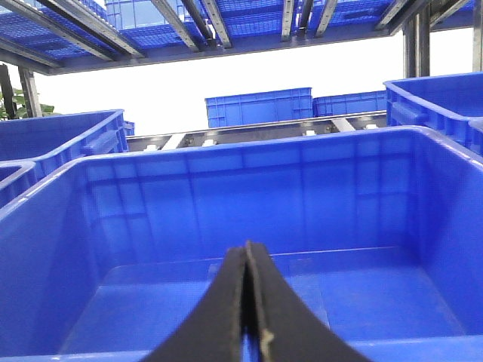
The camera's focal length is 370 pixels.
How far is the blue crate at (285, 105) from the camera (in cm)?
145.5
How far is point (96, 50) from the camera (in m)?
1.867
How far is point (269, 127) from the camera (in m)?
1.119
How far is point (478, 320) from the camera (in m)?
0.325
